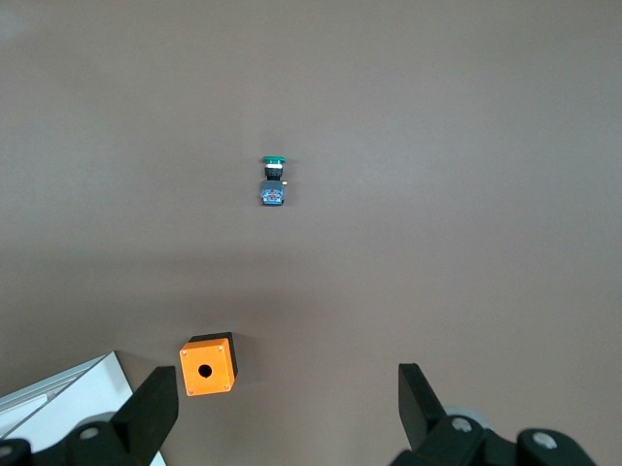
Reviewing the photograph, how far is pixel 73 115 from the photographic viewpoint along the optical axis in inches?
24.47

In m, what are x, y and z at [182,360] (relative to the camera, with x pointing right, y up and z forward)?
(-0.209, -0.201, 0.596)

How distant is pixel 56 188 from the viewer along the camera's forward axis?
2.080 ft

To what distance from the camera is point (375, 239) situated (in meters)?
0.638

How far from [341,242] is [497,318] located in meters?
0.302

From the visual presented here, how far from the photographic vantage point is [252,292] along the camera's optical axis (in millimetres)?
648

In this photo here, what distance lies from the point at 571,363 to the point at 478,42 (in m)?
0.574

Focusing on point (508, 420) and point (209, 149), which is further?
point (508, 420)

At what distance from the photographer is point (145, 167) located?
0.629m

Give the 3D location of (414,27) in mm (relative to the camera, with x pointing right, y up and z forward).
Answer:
(163, 335, 603)

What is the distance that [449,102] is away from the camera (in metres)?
0.614

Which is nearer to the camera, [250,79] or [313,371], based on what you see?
[250,79]

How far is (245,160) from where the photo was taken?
0.627m

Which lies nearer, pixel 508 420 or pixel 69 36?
pixel 69 36

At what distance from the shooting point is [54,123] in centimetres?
62.3

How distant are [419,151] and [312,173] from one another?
7.12 inches

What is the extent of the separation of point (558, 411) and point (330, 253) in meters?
0.496

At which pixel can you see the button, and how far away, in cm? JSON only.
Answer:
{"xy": [273, 179], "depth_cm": 61.0}
